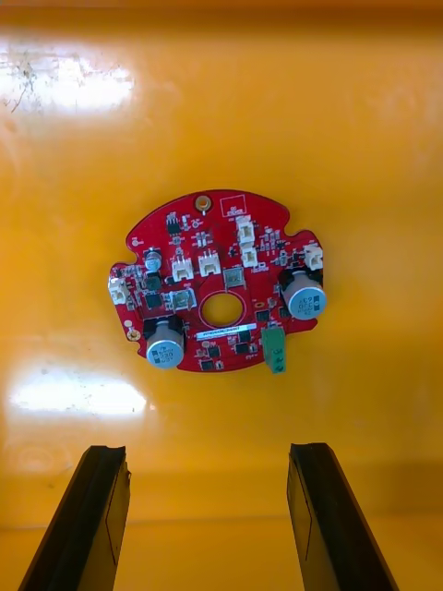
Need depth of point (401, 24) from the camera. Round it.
I'd say 13 centimeters.

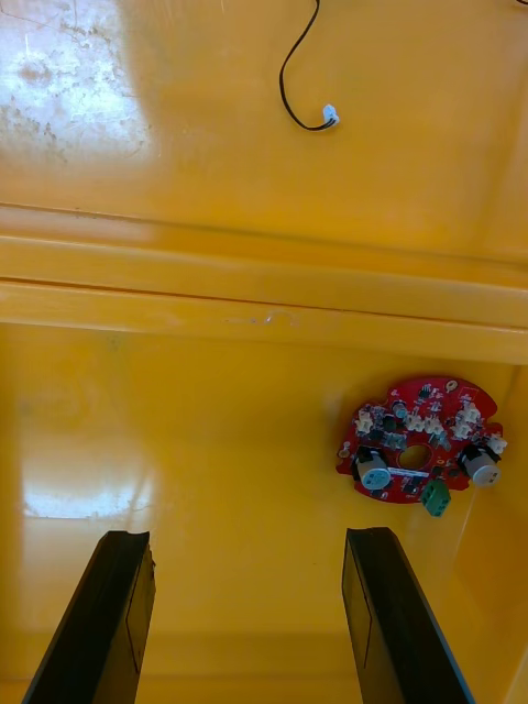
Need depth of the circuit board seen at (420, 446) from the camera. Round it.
I'd say 25 centimeters.

